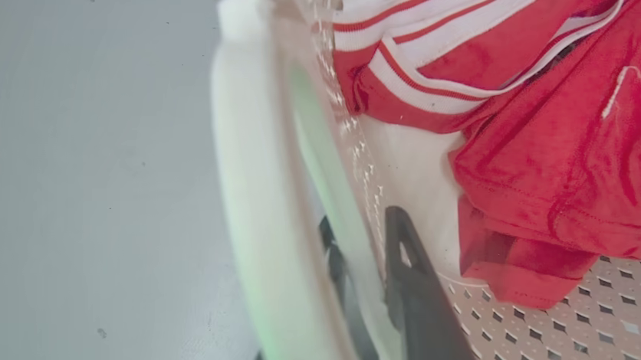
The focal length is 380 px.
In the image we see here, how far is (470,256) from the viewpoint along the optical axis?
0.227m

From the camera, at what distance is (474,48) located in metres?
0.203

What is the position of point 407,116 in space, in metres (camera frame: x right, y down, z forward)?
(0.055, -0.040, 0.232)

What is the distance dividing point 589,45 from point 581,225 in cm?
9.5

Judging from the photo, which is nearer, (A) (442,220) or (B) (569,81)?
(B) (569,81)

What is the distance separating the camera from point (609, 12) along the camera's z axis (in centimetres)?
17.4

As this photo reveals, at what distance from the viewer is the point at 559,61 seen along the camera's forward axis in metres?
0.188

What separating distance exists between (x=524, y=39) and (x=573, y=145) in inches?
2.51

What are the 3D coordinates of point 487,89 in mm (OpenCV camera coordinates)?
(94, -52, 203)

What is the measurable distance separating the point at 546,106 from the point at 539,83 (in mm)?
15

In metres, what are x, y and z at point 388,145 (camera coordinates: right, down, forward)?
(0.045, -0.022, 0.243)

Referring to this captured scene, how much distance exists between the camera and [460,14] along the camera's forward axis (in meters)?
0.205

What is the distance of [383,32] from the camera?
0.706 ft

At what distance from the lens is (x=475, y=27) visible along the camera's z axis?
20.4 centimetres

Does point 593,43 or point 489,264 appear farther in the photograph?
point 489,264

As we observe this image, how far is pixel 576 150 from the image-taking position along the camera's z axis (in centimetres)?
17.9

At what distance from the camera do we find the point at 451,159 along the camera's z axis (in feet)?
0.751

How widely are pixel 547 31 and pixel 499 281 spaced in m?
0.143

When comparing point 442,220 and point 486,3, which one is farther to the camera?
point 442,220

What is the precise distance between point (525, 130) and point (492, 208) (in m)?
0.048

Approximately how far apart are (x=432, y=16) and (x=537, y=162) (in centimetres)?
10.1
